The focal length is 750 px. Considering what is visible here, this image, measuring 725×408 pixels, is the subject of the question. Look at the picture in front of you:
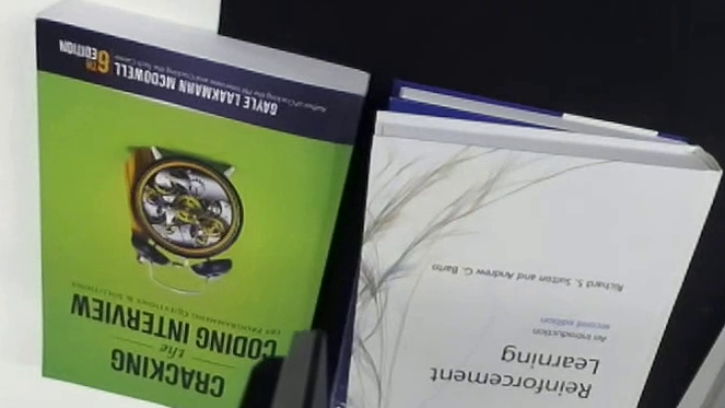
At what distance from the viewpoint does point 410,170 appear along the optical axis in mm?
396

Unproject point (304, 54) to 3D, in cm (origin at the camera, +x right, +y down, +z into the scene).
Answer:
(-3.4, -8.7, 44.9)

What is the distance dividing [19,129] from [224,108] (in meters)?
0.158

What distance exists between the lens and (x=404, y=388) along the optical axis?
0.461 metres

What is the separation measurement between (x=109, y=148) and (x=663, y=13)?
1.053ft

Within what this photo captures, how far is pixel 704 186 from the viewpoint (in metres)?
0.386

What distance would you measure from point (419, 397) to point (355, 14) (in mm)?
234

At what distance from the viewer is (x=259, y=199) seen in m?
0.442

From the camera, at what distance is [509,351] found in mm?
444

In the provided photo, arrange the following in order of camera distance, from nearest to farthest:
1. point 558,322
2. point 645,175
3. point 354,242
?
1. point 645,175
2. point 558,322
3. point 354,242

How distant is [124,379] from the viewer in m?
0.516

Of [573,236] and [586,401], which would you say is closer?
[573,236]

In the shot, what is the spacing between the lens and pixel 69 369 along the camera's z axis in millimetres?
517

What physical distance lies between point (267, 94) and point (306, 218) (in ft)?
0.255

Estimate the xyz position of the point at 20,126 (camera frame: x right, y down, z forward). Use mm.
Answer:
(-217, -48, 487)

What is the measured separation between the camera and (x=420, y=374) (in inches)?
17.93

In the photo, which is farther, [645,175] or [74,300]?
[74,300]

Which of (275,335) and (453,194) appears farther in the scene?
(275,335)

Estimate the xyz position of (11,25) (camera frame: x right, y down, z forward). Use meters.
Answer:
(-0.206, -0.104, 0.457)

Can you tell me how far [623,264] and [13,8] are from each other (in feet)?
1.246

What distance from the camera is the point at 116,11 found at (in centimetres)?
44.4

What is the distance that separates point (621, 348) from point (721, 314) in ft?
0.398

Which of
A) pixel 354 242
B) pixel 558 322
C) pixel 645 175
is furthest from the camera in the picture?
pixel 354 242
